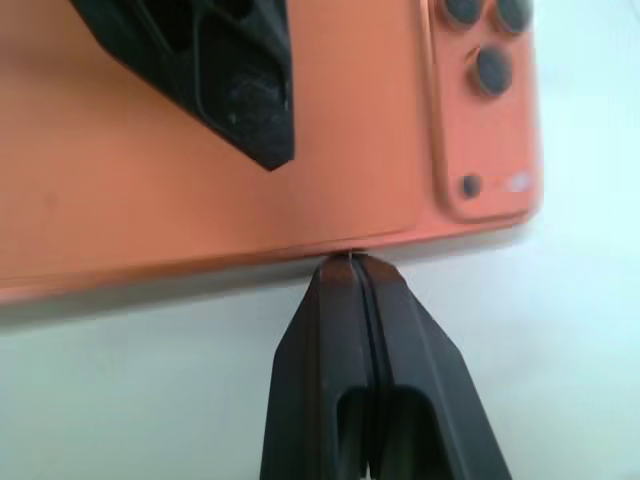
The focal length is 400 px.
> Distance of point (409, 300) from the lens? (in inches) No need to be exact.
approx. 3in
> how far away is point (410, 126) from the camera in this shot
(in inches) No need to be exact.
approx. 4in
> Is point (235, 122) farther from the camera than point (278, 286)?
nope
